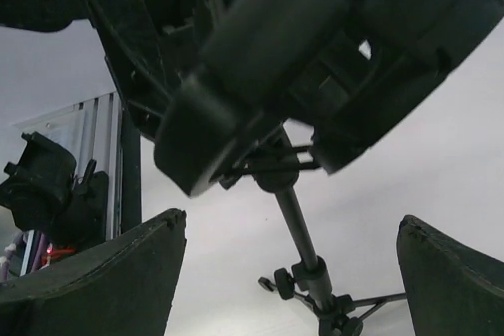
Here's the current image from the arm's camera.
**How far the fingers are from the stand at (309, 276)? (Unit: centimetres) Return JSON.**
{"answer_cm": 12.2}

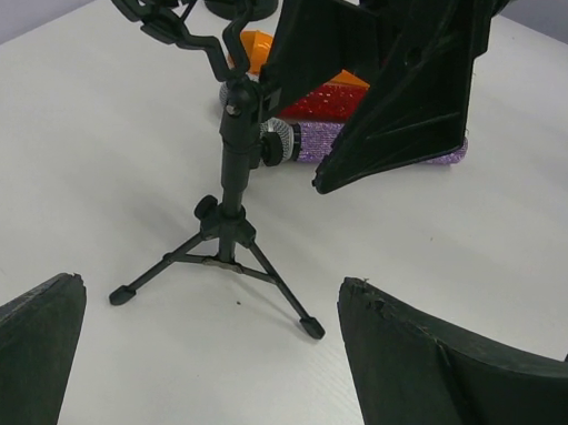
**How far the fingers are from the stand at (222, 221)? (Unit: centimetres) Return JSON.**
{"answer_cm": 18.1}

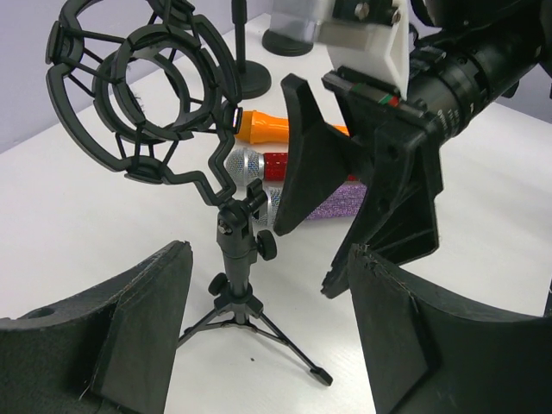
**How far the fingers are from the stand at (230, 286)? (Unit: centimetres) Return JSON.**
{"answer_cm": 14.2}

